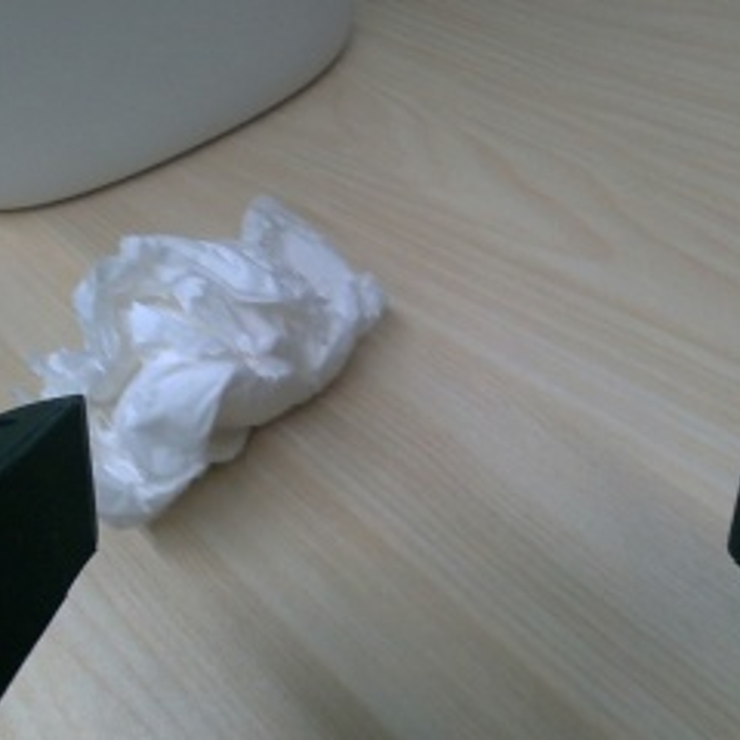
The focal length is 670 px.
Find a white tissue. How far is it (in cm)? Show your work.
Location: (223, 322)
Edge pixels: (122, 248), (258, 424)
Size in the image = √((258 − 122)² + (424 − 248)²) = 222 px
Real size ≈ 4.8 cm
Depth = focal length × real size / size in the image = 670 × 4.8 / 222 = 14.5 cm
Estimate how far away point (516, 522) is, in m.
0.147
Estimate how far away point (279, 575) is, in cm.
14.6
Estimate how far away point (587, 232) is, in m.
0.193
